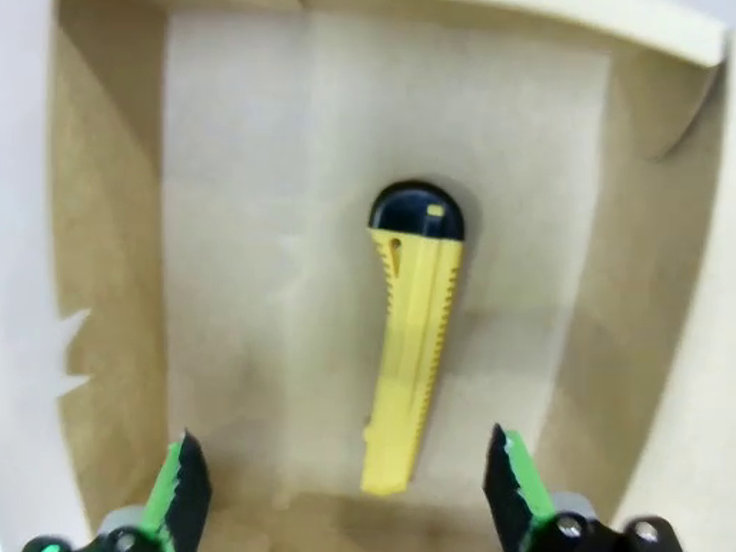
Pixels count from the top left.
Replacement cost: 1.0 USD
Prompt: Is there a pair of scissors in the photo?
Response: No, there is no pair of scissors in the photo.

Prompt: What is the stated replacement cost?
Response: 1.0 USD

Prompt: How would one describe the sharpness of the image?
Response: Somewhat soft and blurry

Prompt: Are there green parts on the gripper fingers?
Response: Yes, the gripper fingers have green parts.

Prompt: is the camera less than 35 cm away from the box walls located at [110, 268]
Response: Yes

